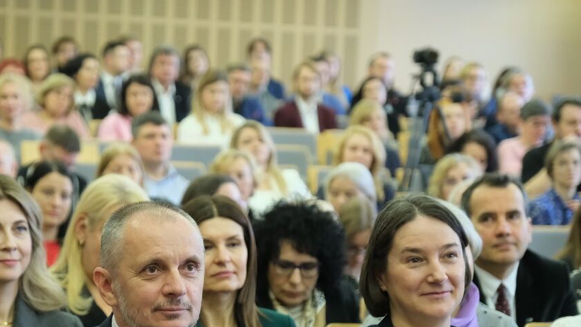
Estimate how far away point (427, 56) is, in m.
7.621
